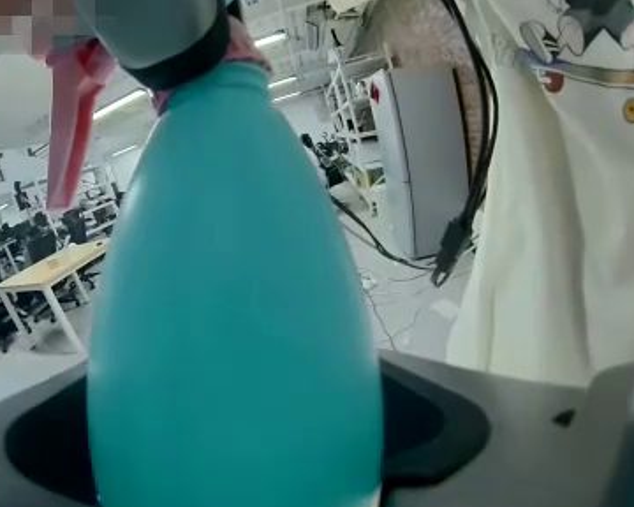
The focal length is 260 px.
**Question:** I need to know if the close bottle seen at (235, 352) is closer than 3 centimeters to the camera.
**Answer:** No.

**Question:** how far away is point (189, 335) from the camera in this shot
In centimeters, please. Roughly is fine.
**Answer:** 6 centimeters.

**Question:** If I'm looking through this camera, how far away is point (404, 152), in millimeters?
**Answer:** 2061 millimeters.

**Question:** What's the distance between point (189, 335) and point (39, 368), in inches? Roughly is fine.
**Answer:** 114 inches.

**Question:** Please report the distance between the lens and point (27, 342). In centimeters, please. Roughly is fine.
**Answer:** 172 centimeters.

